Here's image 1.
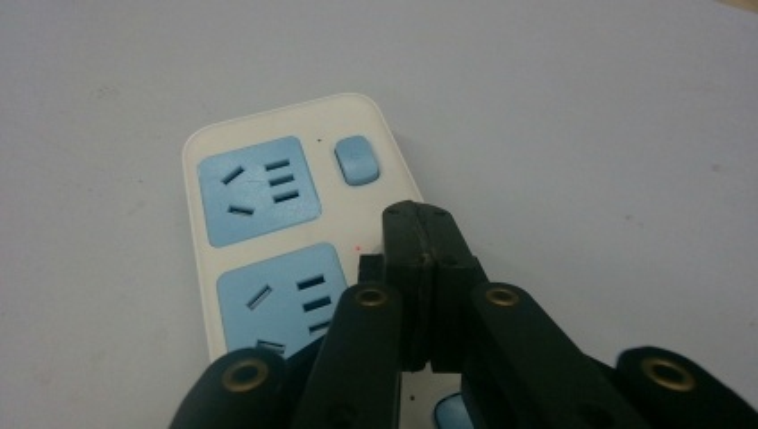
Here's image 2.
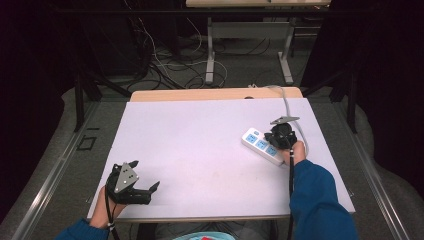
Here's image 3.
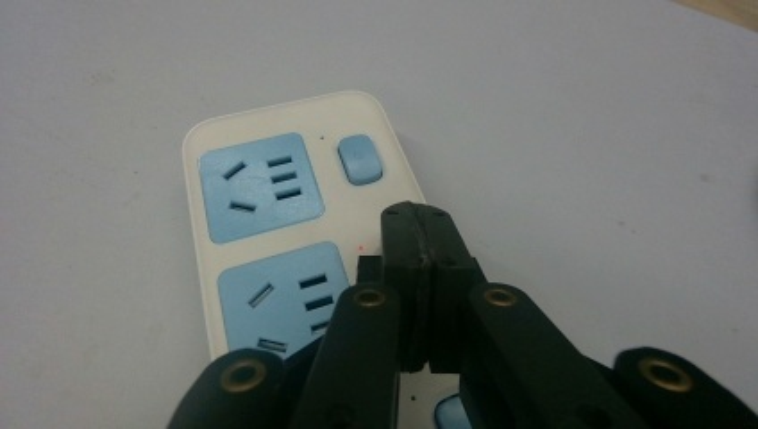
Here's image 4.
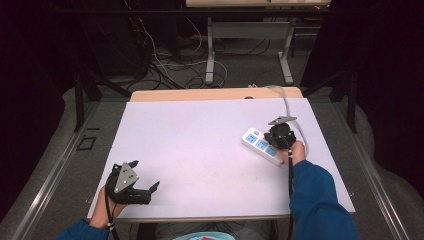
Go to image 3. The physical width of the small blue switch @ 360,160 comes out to 1.2 centimeters.
